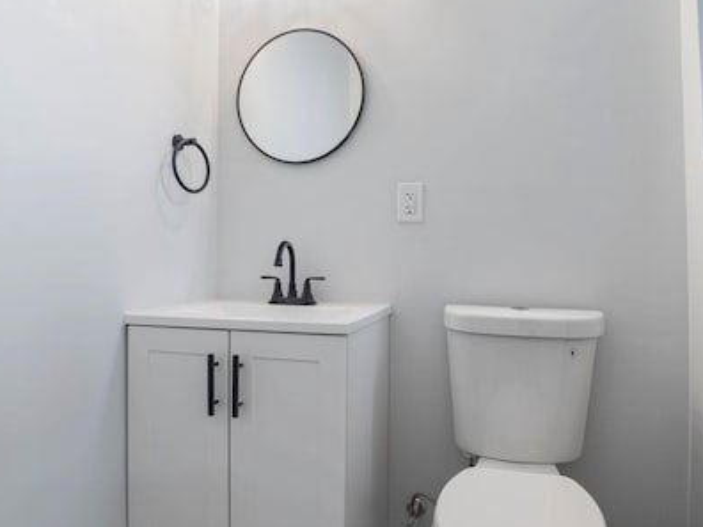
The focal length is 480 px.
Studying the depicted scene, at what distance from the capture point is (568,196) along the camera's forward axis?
4.79 ft

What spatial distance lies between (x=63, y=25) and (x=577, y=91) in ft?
4.54

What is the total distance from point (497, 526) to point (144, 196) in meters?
1.24

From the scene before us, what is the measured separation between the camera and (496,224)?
4.96ft

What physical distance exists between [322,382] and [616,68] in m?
1.26

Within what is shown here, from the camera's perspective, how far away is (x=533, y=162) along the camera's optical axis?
1490mm

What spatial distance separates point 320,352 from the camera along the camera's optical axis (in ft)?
3.85

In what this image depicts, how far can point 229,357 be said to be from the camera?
4.06 ft

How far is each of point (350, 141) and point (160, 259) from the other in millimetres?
719

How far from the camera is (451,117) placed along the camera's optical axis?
1.56 meters

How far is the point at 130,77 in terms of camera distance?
53.8 inches

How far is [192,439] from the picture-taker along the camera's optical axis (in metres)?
1.27

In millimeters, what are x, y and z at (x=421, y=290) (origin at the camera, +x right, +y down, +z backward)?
(230, 88, -1562)

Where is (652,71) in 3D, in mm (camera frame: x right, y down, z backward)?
(896, -569, -1413)

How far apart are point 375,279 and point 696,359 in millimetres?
963

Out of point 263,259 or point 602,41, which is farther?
point 263,259

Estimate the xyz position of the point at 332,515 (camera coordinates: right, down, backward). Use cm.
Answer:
(-4, 61, -116)

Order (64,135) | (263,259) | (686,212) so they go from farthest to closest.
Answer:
1. (263,259)
2. (686,212)
3. (64,135)

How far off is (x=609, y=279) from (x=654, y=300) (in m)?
0.14

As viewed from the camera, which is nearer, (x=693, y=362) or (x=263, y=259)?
(x=693, y=362)

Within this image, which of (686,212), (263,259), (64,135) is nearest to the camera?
(64,135)

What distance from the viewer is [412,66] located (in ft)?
5.26

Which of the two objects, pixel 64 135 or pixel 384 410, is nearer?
pixel 64 135
